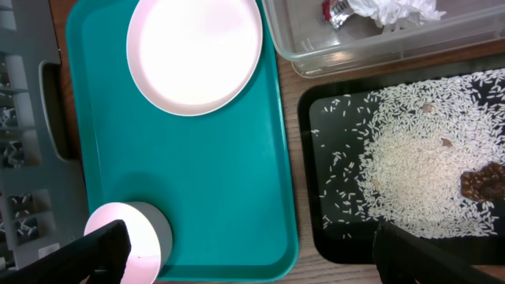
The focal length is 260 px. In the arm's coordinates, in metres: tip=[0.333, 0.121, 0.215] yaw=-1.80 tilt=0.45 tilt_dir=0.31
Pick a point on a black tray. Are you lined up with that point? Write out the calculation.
Black tray: pixel (479, 249)
Going straight down, the gripper lands at: (295, 162)
Gap right in the picture ≈ 0.188 m
Gap up in the picture ≈ -0.083 m
Picture right, in the arm's axes = (cos(yaw), sin(yaw)) = (cos(-1.80), sin(-1.80)) = (-0.227, -0.974)
Picture up, in the arm's axes = (-sin(yaw), cos(yaw)) = (0.974, -0.227)
Move = gap right * picture right + gap up * picture up = 0.188 * (-0.227, -0.974) + (-0.083) * (0.974, -0.227) = (-0.124, -0.164) m
New position = tip + move = (0.333, 0.121) + (-0.124, -0.164) = (0.209, -0.043) m
Length of the move = sqrt((-0.124)^2 + (-0.164)^2) = 0.206 m
Lined up (within 0.02 m)? 0.206 >= 0.02, so no
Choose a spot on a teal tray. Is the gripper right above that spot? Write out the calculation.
Teal tray: pixel (200, 165)
Going straight down, the gripper lands at: (295, 162)
Gap right in the picture ≈ -0.125 m
Gap up in the picture ≈ -0.009 m
Picture right, in the arm's axes = (cos(yaw), sin(yaw)) = (cos(-1.80), sin(-1.80)) = (-0.227, -0.974)
Picture up, in the arm's axes = (-sin(yaw), cos(yaw)) = (0.974, -0.227)
Move = gap right * picture right + gap up * picture up = -0.125 * (-0.227, -0.974) + (-0.009) * (0.974, -0.227) = (0.020, 0.124) m
New position = tip + move = (0.333, 0.121) + (0.020, 0.124) = (0.353, 0.245) m
Length of the move = sqrt(0.020^2 + 0.124^2) = 0.126 m
Lined up (within 0.02 m)? 0.126 >= 0.02, so no
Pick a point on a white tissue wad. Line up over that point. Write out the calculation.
White tissue wad: pixel (397, 14)
Going straight down, the gripper lands at: (295, 162)
Gap right in the picture ≈ 0.091 m
Gap up in the picture ≈ 0.140 m
Picture right, in the arm's axes = (cos(yaw), sin(yaw)) = (cos(-1.80), sin(-1.80)) = (-0.227, -0.974)
Picture up, in the arm's axes = (-sin(yaw), cos(yaw)) = (0.974, -0.227)
Move = gap right * picture right + gap up * picture up = 0.091 * (-0.227, -0.974) + 0.140 * (0.974, -0.227) = (0.116, -0.120) m
New position = tip + move = (0.333, 0.121) + (0.116, -0.120) = (0.449, 0.001) m
Length of the move = sqrt(0.116^2 + (-0.120)^2) = 0.167 m
Lined up before the move (within 0.02 m)? 0.167 >= 0.02, so no
